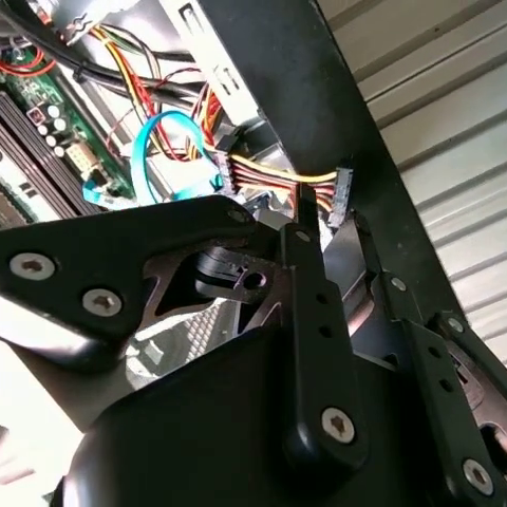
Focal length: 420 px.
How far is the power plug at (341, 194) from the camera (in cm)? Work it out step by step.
True size: about 2.5 cm
Edge pixels: (334, 230), (347, 168)
Size in pixels = sqrt((347 - 334)^2 + (230 - 168)^2) = 63 px
Depth = focal length * true size / size in pixels = 420 * 2.5 / 63 = 16.7 cm
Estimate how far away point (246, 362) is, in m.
0.077
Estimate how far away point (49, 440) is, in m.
0.065
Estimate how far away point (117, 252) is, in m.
0.081
